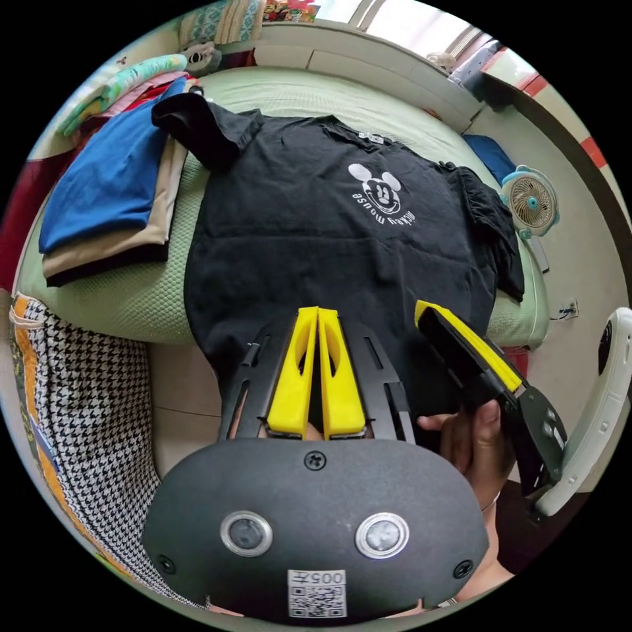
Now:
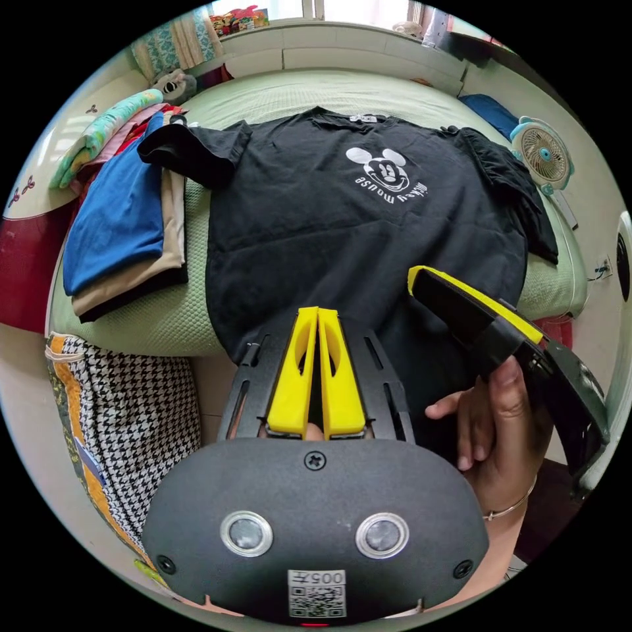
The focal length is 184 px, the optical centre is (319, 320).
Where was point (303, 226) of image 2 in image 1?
[297, 228]
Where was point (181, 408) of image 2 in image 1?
[134, 397]
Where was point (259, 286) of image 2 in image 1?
[243, 279]
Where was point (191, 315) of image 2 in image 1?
[163, 298]
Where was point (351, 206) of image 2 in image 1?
[345, 219]
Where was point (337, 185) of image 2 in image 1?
[335, 196]
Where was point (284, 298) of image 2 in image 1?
[267, 295]
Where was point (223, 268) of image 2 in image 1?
[208, 254]
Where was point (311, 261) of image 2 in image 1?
[299, 264]
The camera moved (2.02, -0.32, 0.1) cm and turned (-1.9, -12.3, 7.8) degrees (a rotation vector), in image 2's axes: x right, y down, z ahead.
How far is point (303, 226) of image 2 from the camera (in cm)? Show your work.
In image 1: (297, 228)
Lens distortion: too large to triangulate
Depth ≈ 19.8 cm
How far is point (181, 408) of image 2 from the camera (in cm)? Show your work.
In image 1: (134, 397)
Lens distortion: too large to triangulate
Depth ≈ 44.9 cm
